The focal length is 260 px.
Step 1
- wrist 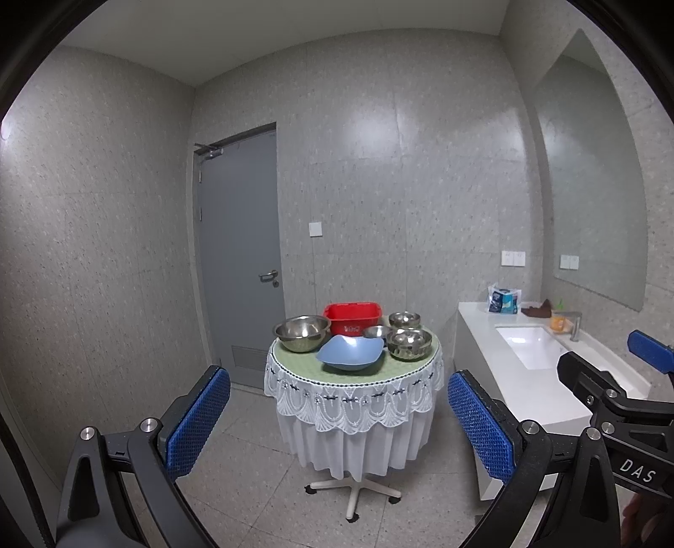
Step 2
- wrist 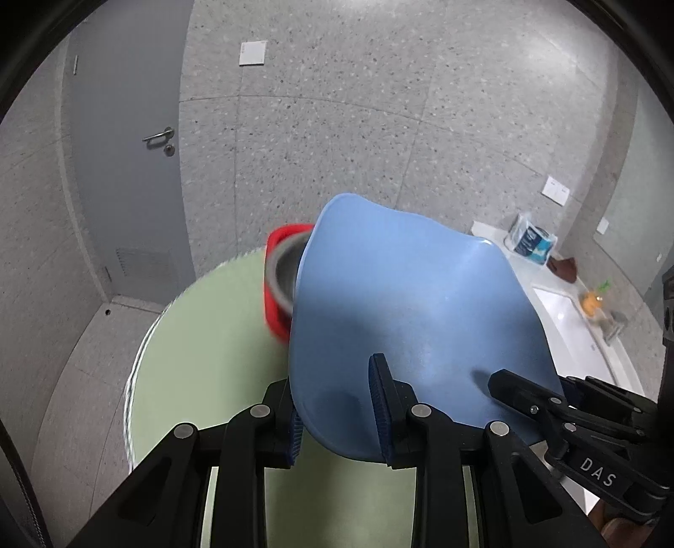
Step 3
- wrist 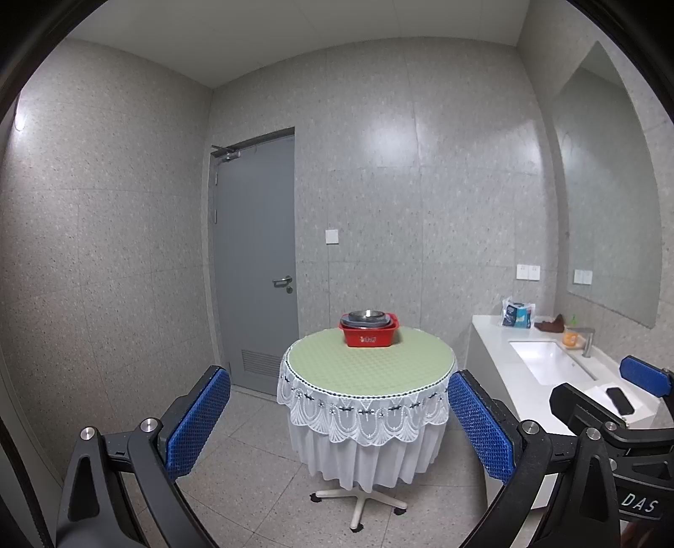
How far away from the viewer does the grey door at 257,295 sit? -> Around 192 centimeters.
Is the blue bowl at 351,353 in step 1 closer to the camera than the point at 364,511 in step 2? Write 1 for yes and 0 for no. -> 0
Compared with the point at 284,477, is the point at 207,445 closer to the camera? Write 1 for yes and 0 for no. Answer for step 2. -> 1
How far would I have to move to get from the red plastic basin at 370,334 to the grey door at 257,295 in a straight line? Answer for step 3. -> Around 127 centimeters.
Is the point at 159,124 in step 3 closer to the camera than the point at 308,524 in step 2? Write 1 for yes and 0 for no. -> 0
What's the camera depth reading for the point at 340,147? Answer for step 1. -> Around 150 centimeters.
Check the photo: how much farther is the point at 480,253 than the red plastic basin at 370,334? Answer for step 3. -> Around 46 centimeters.
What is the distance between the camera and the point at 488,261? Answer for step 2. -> Around 24 centimeters.
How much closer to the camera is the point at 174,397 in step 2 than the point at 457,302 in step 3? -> 116 centimeters.
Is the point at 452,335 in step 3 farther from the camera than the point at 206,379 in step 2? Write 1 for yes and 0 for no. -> 1
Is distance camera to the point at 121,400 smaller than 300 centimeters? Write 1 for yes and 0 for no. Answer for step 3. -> 1
